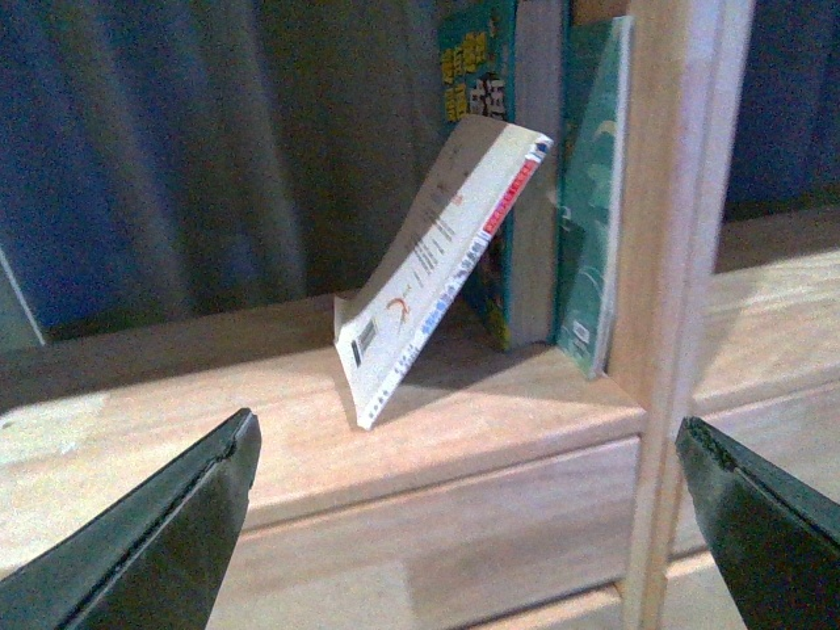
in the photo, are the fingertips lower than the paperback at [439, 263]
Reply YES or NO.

YES.

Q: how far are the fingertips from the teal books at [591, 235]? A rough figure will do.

It measures 27cm.

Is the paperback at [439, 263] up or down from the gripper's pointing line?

You'd move down.

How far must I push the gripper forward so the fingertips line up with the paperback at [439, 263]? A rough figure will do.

22cm in the pointing direction.

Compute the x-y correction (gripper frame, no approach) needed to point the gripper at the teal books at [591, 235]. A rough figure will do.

Go 10cm right and 5cm down.

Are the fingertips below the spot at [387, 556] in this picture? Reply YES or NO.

NO.

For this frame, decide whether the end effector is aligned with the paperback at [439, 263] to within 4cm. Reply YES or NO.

NO

